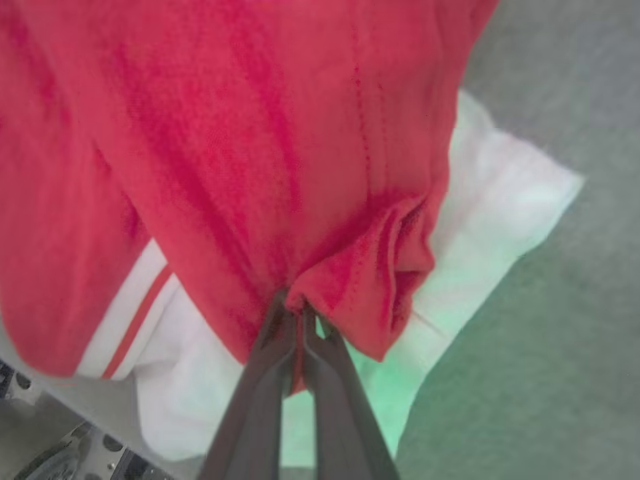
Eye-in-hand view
Question: Depth to pixel x=544, y=33, please. Report lengths in inches. Leave out the unit.
Answer: 4.2

Question: Tell me how far it is between pixel x=544, y=33 and pixel x=510, y=271. Report lengths in inches. Leave out the unit.
Answer: 3.0

Question: Can you tell how far pixel x=577, y=289 is from the camera, in inches? Leave out the unit.
Answer: 4.6

